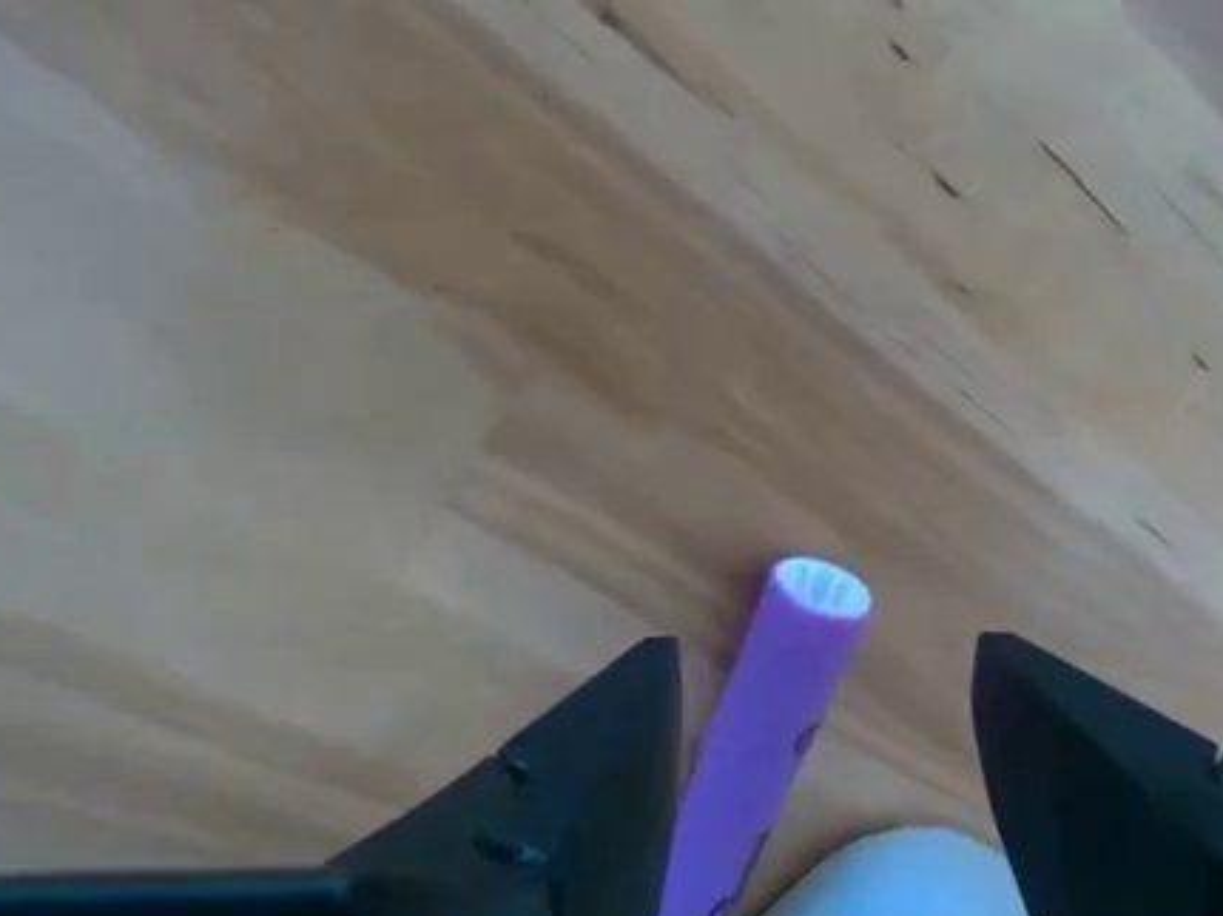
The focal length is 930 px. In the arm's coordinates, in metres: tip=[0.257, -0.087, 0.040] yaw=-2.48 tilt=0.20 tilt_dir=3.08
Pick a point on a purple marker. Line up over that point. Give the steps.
Purple marker: at (806, 630)
Going straight down, the gripper lands at: (766, 481)
Error right in the image ~ 0.005 m
Error up in the image ~ -0.021 m
Image right, in the arm's axes = (cos(yaw), sin(yaw)) = (cos(-2.48), sin(-2.48)) = (-0.789, -0.614)
Image up, in the arm's axes = (-sin(yaw), cos(yaw)) = (0.614, -0.789)
Move = error right * image right + error up * image up = 0.005 * (-0.789, -0.614) + (-0.021) * (0.614, -0.789) = (-0.017, 0.013) m
Goal = tip + move = (0.257, -0.087) + (-0.017, 0.013) = (0.240, -0.074) m
Distance to move = sqrt((-0.017)**2 + 0.013**2) = 0.021 m
Lined up before moving (within 0.02 m)? 0.021 >= 0.02, so no
